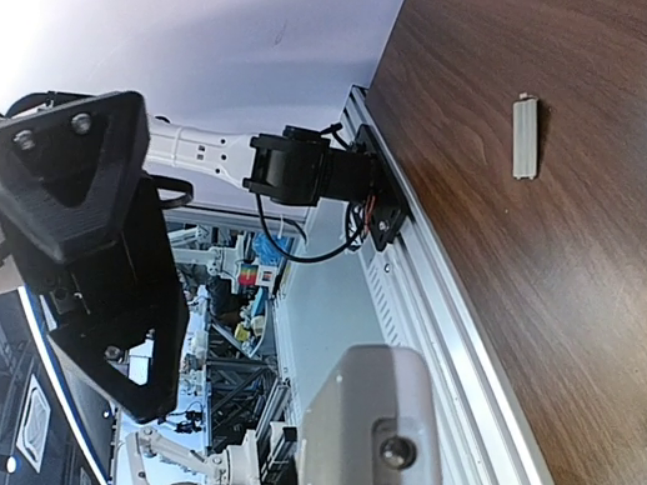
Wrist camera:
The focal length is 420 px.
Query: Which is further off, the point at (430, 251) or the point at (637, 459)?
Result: The point at (430, 251).
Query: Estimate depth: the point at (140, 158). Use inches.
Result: Roughly 4.8 inches.
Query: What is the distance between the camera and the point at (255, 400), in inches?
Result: Roughly 139.3 inches.
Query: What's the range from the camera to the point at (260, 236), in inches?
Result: Roughly 36.9 inches.
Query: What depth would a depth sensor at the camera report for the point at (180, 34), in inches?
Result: Roughly 21.8 inches.
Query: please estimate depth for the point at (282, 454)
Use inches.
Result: Roughly 29.0 inches.
